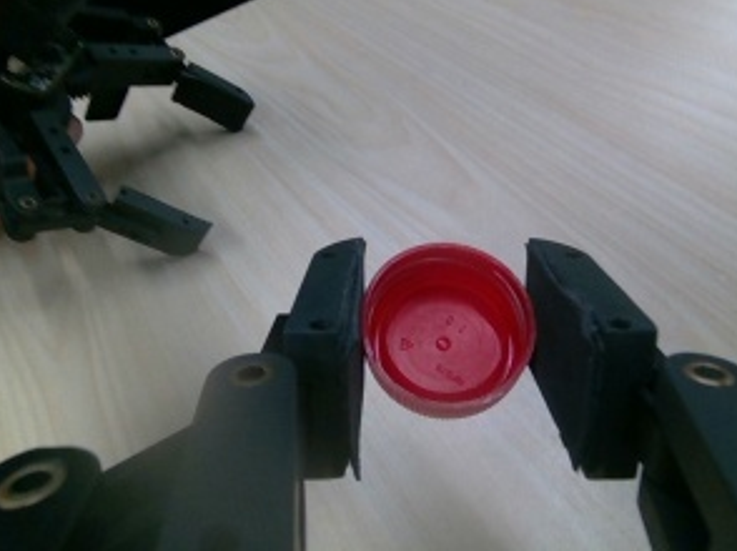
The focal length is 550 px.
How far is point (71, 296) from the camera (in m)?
0.247
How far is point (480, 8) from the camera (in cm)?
36.0
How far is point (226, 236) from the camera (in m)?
0.256
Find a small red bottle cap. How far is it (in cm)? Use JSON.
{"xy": [447, 319], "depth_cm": 9.8}
